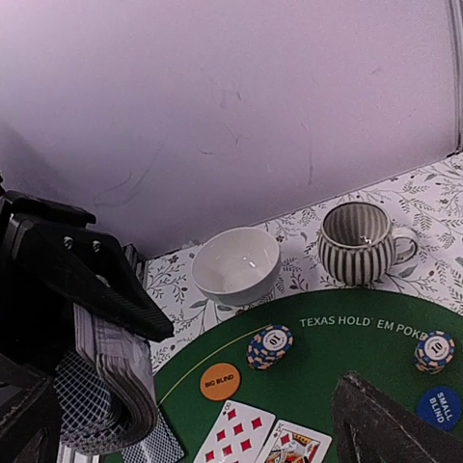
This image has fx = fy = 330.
> I'm trying to figure out which is farther from the gripper's fingertips, the white bowl at x=235, y=267 or the blue disc at x=439, y=407. Which is it?
The white bowl
> Could you work out how the orange disc at x=221, y=380 must move to reach the white bowl at x=235, y=267, in terms of the camera's left/right, up/down and forward/back?
0.027 m to the right, 0.121 m up, 0.102 m forward
> The blue disc at x=439, y=407 is the target. Which way does the striped cup have to move in the image to reach it, right or left?
Right
> Tell me whether the striped cup needs to go down or up in the image to reach the blue disc at x=439, y=407.
Down
> which direction in depth does the striped cup travel to get to the blue disc at x=439, y=407: farther from the camera or closer to it?
Closer
